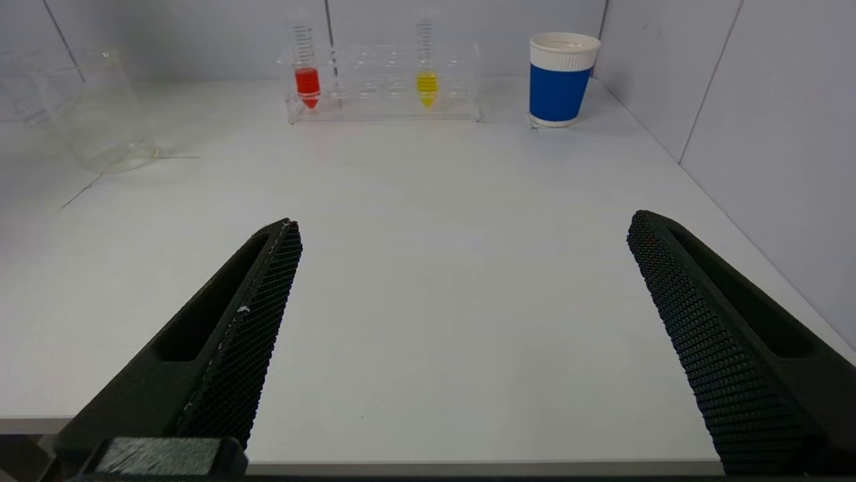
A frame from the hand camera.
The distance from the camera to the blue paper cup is 45cm.
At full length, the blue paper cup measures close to 11cm.
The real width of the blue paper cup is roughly 6cm.
